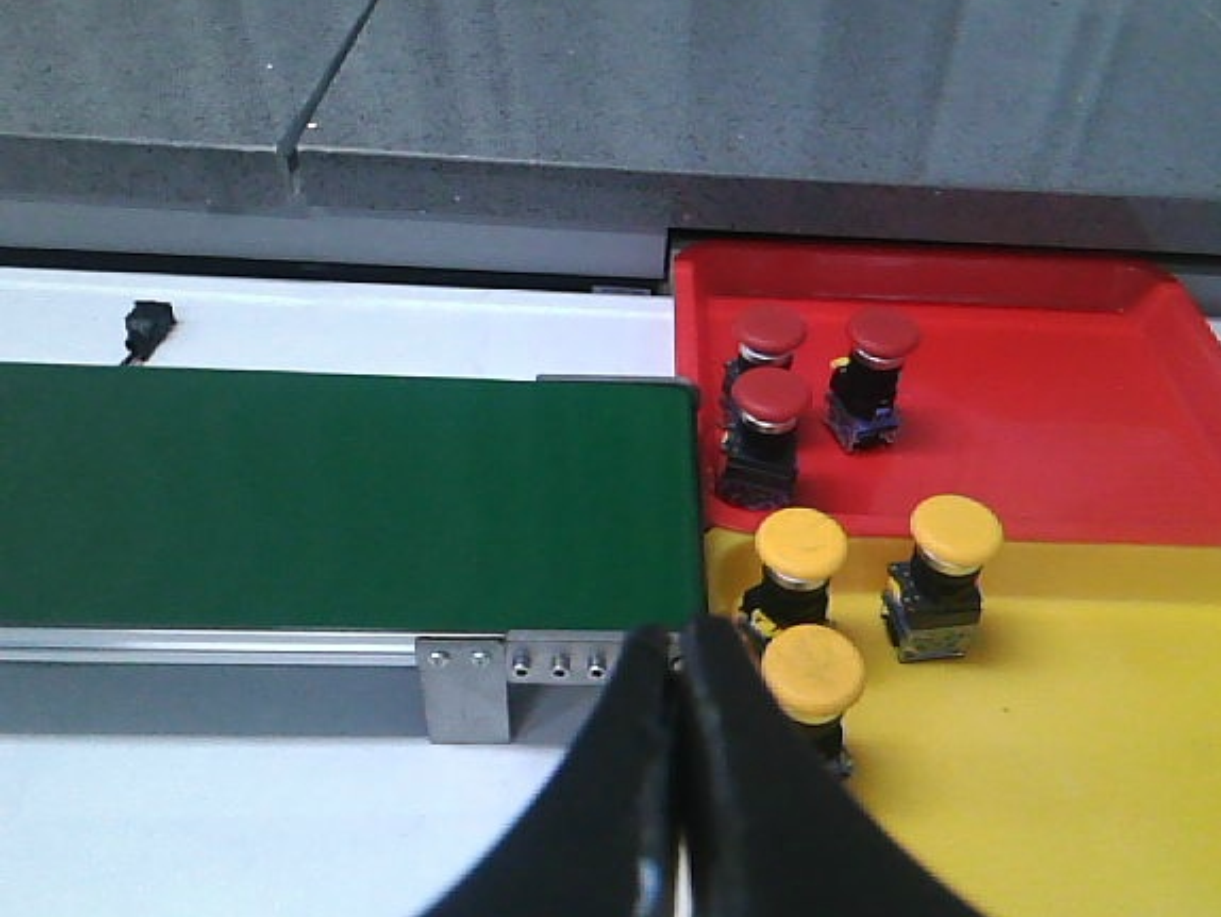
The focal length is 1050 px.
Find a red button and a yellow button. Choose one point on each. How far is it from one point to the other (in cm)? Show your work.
Red button: at (768, 394), depth ≈ 49.5 cm
Yellow button: at (811, 664), depth ≈ 38.3 cm
Offset across the image ≈ 10.1 cm
Depth offset = 49.5 - 38.3 = 11.2 cm
Total distance = sqrt(offset across the image^2 + depth offset^2) = sqrt(10.1^2 + 11.2^2) = 15.1 cm
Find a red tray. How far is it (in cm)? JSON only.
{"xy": [1071, 394], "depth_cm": 62.5}
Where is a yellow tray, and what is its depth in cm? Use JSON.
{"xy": [1132, 773], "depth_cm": 44.0}
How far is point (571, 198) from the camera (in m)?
0.627
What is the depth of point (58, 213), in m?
0.644
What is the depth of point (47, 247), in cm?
66.3
